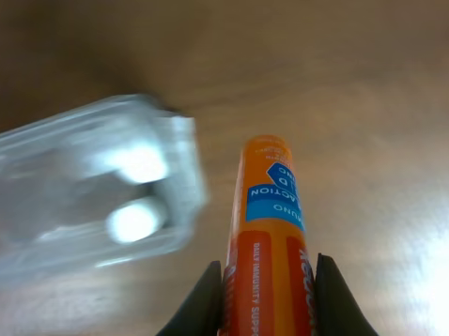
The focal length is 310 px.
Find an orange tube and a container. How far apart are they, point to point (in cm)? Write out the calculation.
Orange tube: at (270, 303), depth ≈ 6.9 cm
Container: at (80, 195), depth ≈ 36.7 cm
Difference in the image plane ≈ 21.2 cm
Depth difference = 36.7 − 6.9 = 29.8 cm
Total distance = √(difference in the image plane² + depth difference²) = √(21.2² + 29.8²) = 36.6 cm
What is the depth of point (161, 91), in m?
0.330
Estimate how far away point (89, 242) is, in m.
0.376
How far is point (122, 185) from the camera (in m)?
0.356
